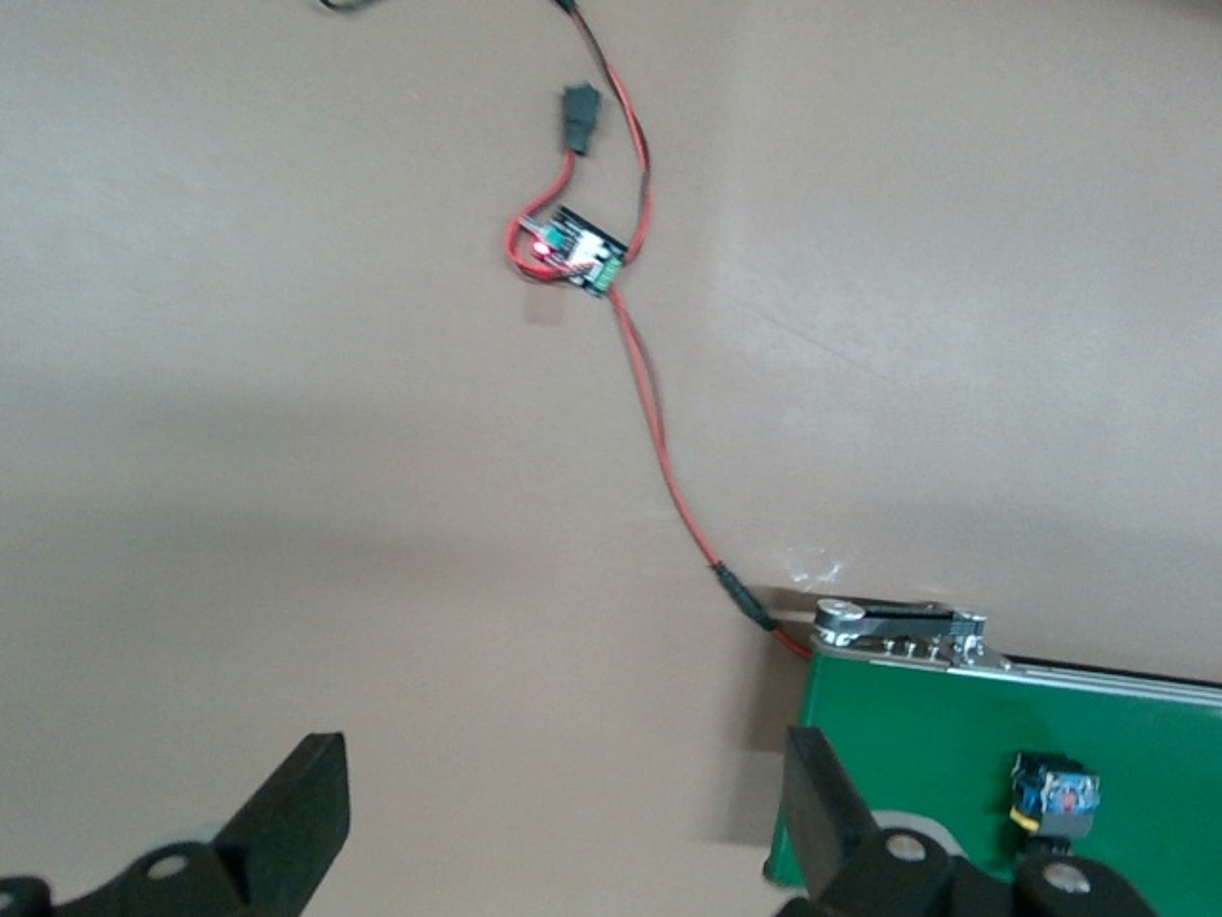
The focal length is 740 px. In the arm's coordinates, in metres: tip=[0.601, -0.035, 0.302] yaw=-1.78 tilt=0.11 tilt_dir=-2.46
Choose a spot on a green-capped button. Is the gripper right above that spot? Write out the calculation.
Green-capped button: pixel (556, 239)
Spot straight below the gripper: (559, 488)
Offset right in the picture ≈ 0.004 m
Offset up in the picture ≈ 0.153 m
Picture right, in the arm's axes = (cos(yaw), sin(yaw)) = (cos(-1.78), sin(-1.78)) = (-0.208, -0.978)
Picture up, in the arm's axes = (-sin(yaw), cos(yaw)) = (0.978, -0.208)
Move = offset right · picture right + offset up · picture up = 0.004 · (-0.208, -0.978) + 0.153 · (0.978, -0.208) = (0.149, -0.036) m
Target = tip + move = (0.601, -0.035) + (0.149, -0.036) = (0.750, -0.071) m
Distance to move = √(0.149² + (-0.036)²) = 0.153 m
Lined up (within 0.02 m)? 0.153 ≥ 0.02, so no
